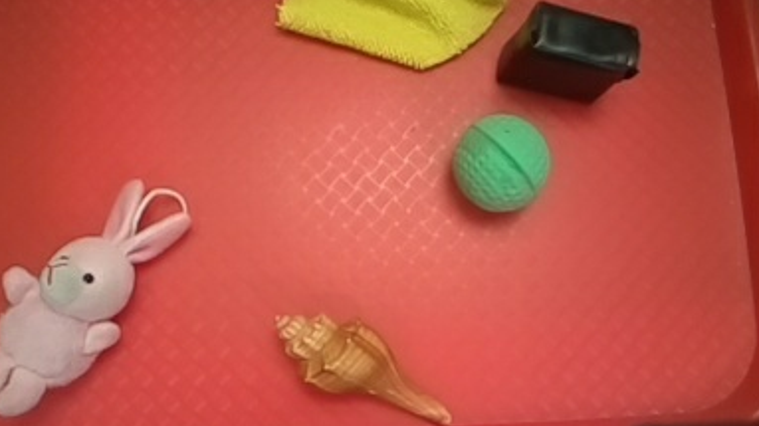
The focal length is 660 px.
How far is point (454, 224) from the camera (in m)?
0.299
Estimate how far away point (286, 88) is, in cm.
30.4
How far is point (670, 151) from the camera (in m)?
0.305
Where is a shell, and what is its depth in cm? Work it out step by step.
Location: (359, 367)
Edges: (357, 393), (375, 331)
Size in pixels = sqrt((375 - 357)^2 + (393 - 331)^2) = 65 px
Real size: about 2.8 cm
Distance from the camera = focal length * real size / size in pixels = 660 * 2.8 / 65 = 28.4 cm
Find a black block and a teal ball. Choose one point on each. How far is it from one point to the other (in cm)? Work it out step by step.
Black block: at (567, 50), depth: about 27.7 cm
Teal ball: at (502, 163), depth: about 27.2 cm
Offset across the image: about 5.8 cm
Depth offset = 27.7 - 27.2 = 0.5 cm
Straight-line distance = sqrt(offset across the image^2 + depth offset^2) = sqrt(5.8^2 + 0.5^2) = 5.8 cm
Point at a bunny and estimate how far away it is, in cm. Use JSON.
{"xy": [68, 302], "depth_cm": 26.3}
